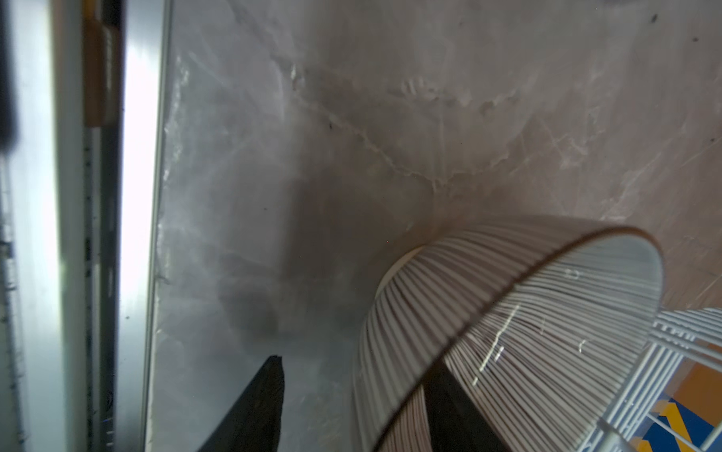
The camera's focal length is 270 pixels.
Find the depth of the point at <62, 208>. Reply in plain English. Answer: Roughly 7.0 cm.
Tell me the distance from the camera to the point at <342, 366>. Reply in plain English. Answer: Depth: 12.8 cm.
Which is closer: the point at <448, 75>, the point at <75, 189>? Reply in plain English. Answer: It's the point at <75, 189>.
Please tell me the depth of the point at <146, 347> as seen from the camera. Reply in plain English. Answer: 9.2 cm or so.
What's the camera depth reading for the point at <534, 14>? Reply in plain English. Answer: About 10.0 cm from the camera.
